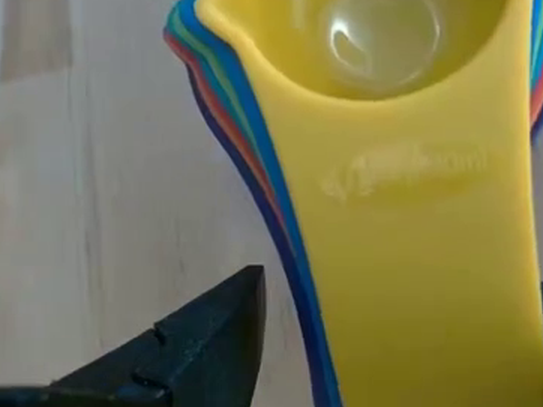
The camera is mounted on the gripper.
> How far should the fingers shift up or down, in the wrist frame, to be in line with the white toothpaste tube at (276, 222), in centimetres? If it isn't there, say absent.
absent
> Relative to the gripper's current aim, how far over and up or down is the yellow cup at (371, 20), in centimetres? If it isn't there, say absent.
Go 0 centimeters left and 6 centimeters up.
